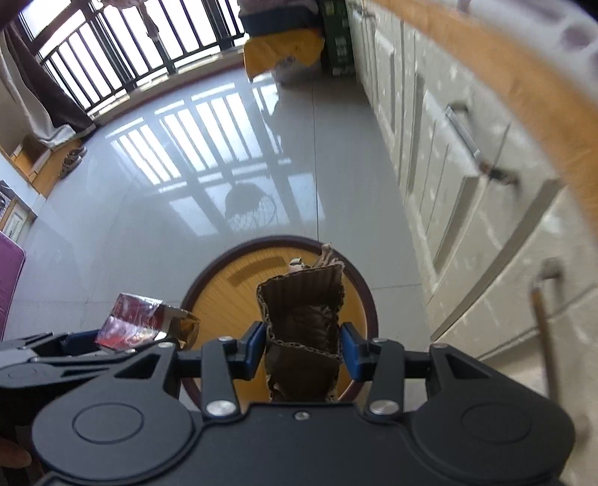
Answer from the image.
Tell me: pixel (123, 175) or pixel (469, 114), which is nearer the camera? Pixel (469, 114)
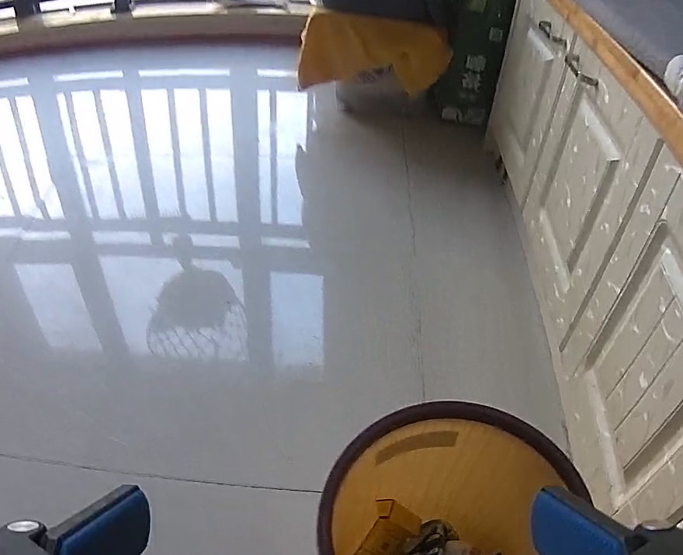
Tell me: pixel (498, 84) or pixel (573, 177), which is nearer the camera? Pixel (573, 177)
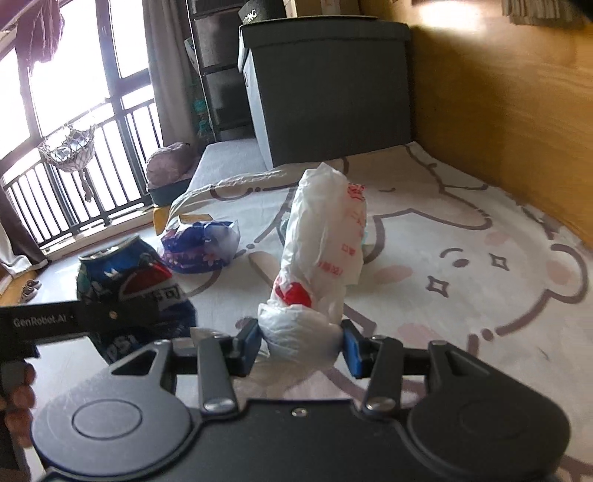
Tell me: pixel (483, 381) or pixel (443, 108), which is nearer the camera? Pixel (483, 381)
